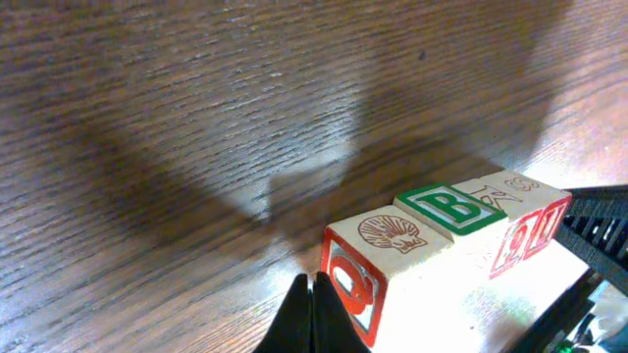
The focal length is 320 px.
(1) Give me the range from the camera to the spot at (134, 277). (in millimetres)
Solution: 77 mm
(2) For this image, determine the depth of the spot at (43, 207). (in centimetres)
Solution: 6.1 cm
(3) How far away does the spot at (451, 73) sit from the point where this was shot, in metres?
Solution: 0.113 m
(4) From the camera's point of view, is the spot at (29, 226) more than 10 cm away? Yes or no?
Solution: No
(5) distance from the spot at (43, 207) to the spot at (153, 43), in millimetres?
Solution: 38 mm
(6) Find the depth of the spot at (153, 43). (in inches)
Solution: 2.4 in
